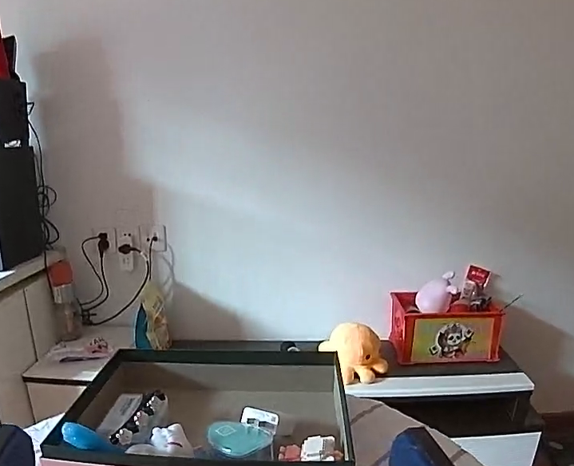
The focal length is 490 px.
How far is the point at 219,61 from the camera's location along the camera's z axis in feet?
4.913

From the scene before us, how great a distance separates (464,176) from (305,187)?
524 mm

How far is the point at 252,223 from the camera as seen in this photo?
5.120 ft

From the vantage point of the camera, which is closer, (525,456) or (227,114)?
(525,456)

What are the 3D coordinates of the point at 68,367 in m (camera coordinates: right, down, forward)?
(-0.626, 0.380, 1.279)

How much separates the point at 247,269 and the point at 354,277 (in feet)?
1.126

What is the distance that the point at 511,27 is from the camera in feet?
4.829

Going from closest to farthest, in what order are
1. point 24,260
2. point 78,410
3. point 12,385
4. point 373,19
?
point 78,410 < point 12,385 < point 24,260 < point 373,19

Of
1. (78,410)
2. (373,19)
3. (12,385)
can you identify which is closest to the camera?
(78,410)

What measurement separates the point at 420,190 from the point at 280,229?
1.534 feet

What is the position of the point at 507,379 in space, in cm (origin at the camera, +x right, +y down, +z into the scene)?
(65.2, 39.5, 128.3)

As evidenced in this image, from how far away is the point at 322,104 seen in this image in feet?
4.966

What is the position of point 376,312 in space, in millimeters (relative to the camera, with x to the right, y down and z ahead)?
(297, 254, 1593)

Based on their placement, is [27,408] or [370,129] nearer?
[27,408]

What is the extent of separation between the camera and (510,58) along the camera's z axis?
1.485m

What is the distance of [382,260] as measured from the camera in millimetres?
1571

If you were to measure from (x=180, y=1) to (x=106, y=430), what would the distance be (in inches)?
56.05

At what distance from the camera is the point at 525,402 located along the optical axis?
1240 mm

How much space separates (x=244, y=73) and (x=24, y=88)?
2.336 feet

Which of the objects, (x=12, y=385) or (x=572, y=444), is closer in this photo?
(x=12, y=385)

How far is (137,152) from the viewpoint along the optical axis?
5.028ft

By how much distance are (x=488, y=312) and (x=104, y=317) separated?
4.088 feet

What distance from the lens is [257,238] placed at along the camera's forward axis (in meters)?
1.566
